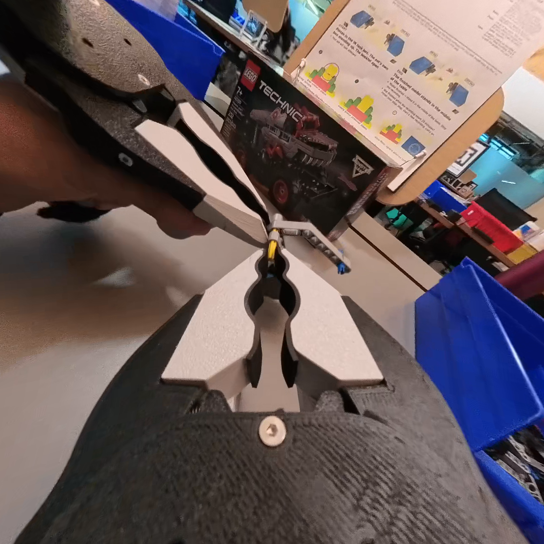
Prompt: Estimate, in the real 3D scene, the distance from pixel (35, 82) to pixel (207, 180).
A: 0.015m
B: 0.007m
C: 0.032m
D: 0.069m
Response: D

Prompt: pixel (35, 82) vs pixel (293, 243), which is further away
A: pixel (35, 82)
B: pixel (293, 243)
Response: B

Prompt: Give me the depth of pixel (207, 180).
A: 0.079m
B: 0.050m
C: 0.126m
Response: C

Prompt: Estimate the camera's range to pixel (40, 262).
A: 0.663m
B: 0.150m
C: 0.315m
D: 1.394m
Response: B

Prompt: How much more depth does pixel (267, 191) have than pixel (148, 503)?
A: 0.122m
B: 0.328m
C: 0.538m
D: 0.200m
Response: B

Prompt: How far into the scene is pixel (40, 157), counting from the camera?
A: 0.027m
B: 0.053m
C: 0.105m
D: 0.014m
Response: C

